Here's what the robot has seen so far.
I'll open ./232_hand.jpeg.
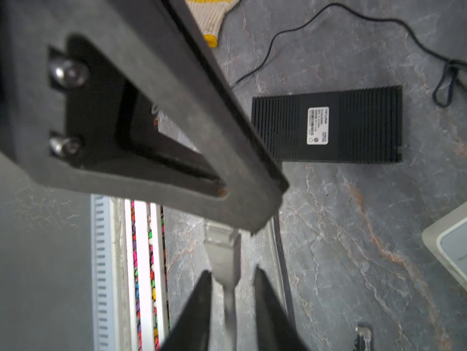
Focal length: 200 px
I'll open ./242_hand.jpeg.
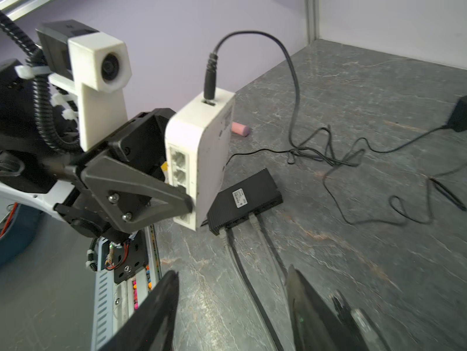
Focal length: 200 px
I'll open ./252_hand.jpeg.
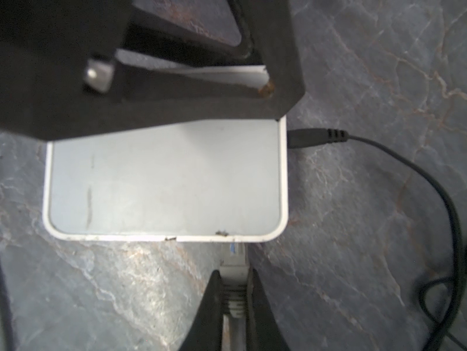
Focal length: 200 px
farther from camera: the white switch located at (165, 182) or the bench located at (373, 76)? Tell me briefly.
The bench is more distant.

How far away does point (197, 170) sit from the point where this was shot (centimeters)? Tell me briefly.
Approximately 8.2 centimetres.

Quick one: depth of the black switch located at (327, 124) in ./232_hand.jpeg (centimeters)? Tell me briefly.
Its depth is about 19.7 centimetres.

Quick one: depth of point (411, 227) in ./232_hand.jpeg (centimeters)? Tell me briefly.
I'd estimate 19.4 centimetres.

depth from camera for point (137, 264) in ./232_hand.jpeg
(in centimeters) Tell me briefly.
29.9 centimetres.

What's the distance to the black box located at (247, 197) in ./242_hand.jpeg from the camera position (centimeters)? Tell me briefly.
It's roughly 36.6 centimetres from the lens.

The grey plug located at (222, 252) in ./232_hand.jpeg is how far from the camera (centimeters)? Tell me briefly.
Looks like 7.9 centimetres.

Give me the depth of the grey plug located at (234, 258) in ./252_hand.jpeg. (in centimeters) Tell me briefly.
Depth: 8.8 centimetres.

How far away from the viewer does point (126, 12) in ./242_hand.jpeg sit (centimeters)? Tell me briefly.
About 46.7 centimetres from the camera.

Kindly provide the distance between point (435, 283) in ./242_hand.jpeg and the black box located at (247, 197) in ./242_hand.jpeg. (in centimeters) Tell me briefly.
It's about 26.0 centimetres.

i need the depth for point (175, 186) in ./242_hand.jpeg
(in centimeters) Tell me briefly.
It's about 14.4 centimetres away.

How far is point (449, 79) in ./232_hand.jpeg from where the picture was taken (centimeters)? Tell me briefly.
I'd say 18.8 centimetres.

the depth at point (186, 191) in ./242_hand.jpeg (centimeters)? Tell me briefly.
14.1 centimetres or so.

